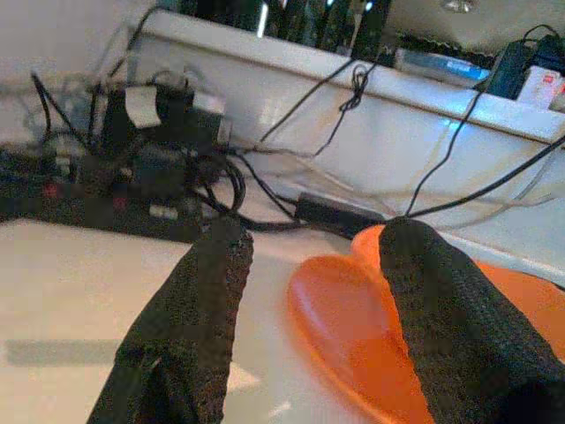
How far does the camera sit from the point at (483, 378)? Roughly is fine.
6 cm

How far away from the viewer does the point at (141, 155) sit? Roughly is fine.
30 cm

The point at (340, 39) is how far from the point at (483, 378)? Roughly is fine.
60 cm

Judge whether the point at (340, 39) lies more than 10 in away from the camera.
Yes

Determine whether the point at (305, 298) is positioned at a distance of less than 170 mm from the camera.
No

